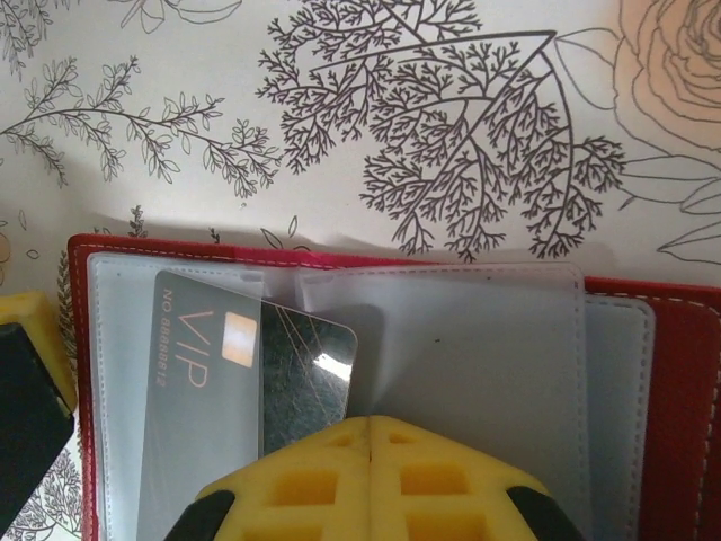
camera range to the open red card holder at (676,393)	7.3 cm
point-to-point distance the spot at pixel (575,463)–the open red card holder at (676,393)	2.1 cm
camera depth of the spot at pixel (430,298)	8.7 cm
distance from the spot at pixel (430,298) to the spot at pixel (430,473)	3.2 cm
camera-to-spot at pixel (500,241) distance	8.5 cm
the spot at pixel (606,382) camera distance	7.7 cm
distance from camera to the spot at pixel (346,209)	9.8 cm
